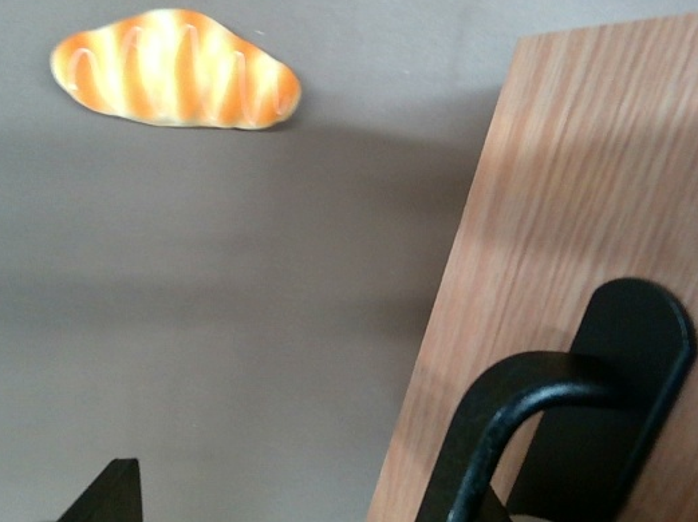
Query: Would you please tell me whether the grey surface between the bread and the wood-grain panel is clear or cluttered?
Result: It is clear.
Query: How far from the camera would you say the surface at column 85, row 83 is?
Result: 27.8cm.
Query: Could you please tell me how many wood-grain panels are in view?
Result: There is one wood-grain panel in view.
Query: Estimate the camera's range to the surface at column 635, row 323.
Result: 12.5cm.
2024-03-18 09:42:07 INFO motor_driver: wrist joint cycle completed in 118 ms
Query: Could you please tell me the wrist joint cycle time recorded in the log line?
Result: 118 ms
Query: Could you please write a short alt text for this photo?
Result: A toy-like bread roll lies on a grey surface near a wood-grain panel with a black handle.
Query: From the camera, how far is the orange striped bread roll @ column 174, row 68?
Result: 27.9cm.
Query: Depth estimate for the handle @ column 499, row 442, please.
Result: 11.7cm.
